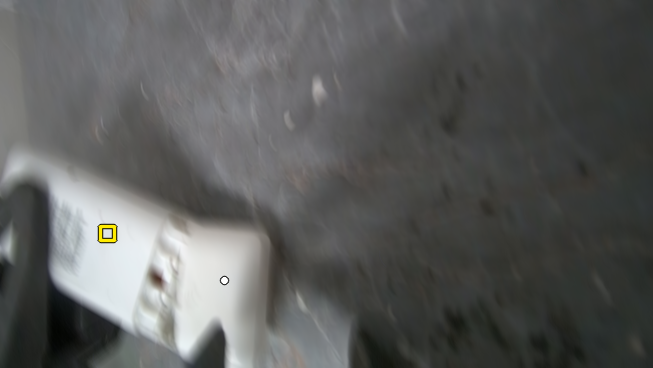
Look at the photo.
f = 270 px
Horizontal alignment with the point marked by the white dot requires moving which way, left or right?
left
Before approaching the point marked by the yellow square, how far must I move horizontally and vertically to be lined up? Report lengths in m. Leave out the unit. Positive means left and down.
0.080, -0.014
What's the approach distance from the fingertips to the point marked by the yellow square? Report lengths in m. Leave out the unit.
0.038
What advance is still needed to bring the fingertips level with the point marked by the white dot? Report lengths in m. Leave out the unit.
0.017
